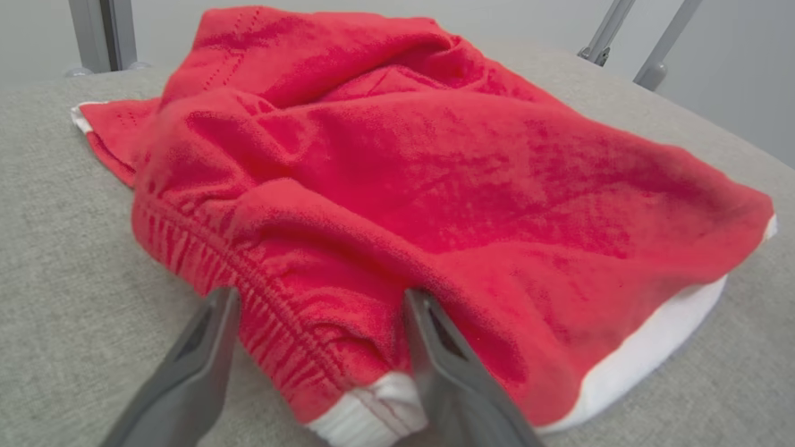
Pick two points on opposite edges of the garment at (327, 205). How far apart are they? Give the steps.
Actual span ≈ 24.6 cm
Edge pixels: (125, 101), (649, 371)
Span in the image = √((649 − 125)² + (371 − 101)²) = 589 px
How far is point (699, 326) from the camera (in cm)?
18.4
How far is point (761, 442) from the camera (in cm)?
15.4
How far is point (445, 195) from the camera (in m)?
0.14
